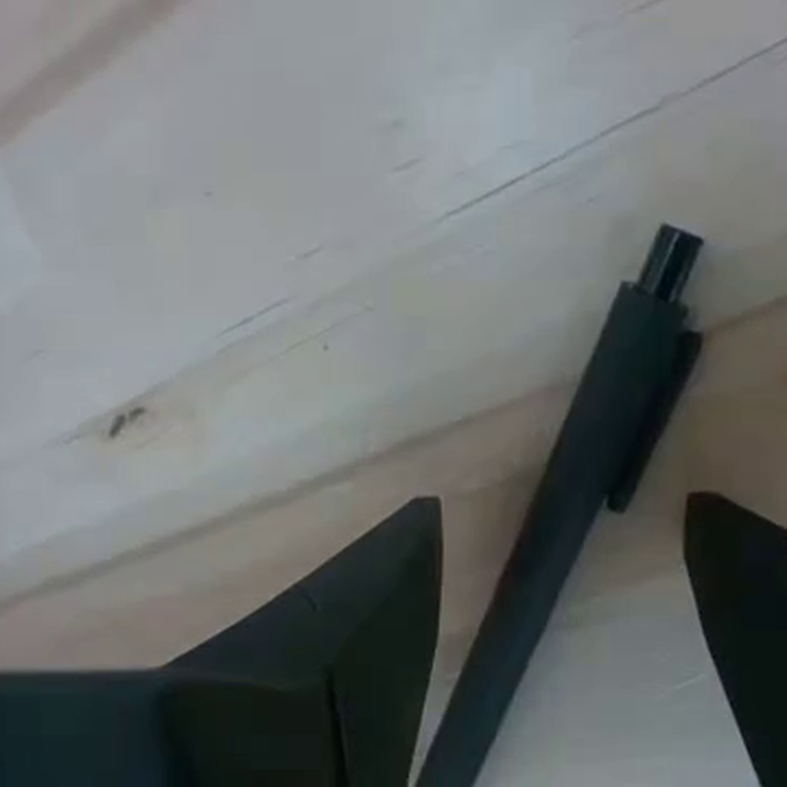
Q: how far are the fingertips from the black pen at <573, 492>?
6 millimeters in a straight line.

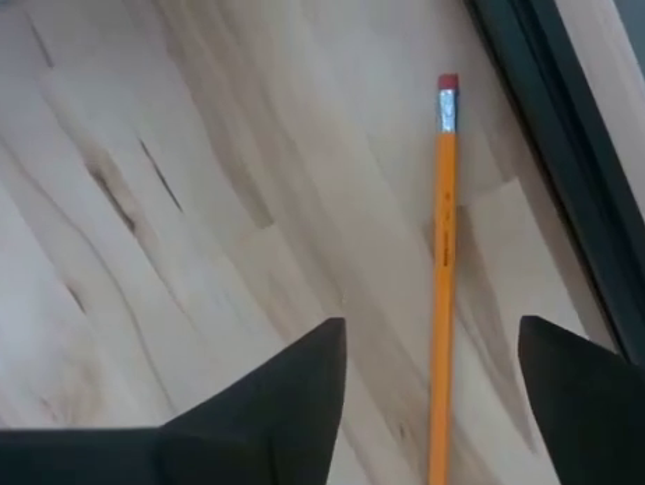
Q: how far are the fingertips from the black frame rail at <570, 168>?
81 millimeters in a straight line.

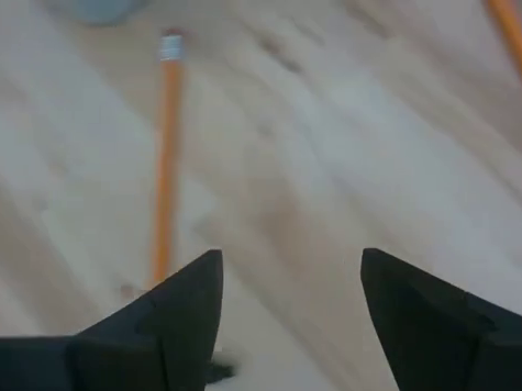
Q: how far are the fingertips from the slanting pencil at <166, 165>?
115 millimeters in a straight line.

